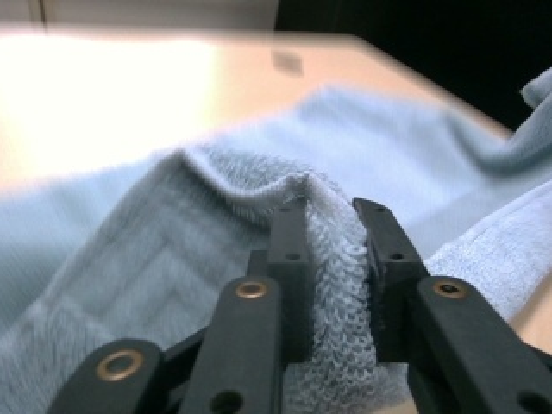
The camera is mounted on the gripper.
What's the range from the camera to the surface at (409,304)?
About 7.7 cm
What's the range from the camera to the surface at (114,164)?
About 31.3 cm
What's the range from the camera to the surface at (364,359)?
About 8.8 cm
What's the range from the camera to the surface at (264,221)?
About 16.9 cm
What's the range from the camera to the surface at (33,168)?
About 29.2 cm
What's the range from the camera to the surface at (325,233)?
About 10.5 cm
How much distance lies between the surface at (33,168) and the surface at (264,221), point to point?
About 22.1 cm
